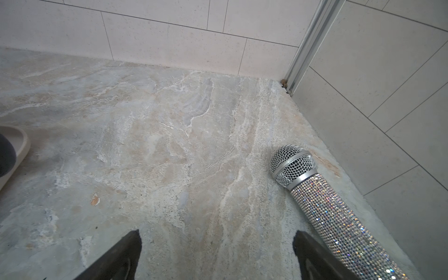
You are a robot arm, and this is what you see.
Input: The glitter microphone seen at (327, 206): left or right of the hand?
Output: right
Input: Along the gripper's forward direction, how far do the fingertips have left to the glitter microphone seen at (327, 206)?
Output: about 0.058 m
